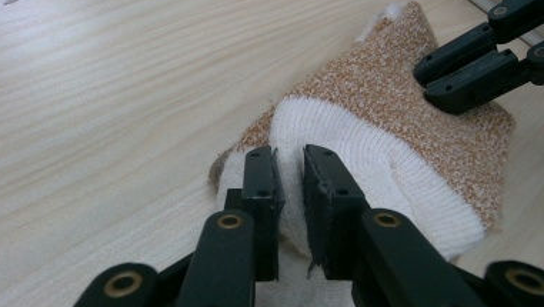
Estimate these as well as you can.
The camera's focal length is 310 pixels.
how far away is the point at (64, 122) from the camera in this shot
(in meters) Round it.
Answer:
0.16
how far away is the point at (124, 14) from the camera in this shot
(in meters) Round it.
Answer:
0.20
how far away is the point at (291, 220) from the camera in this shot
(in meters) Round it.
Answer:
0.10
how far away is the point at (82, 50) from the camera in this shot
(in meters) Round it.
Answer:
0.18
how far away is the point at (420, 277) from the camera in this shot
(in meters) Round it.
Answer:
0.05
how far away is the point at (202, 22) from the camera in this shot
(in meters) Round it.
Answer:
0.21
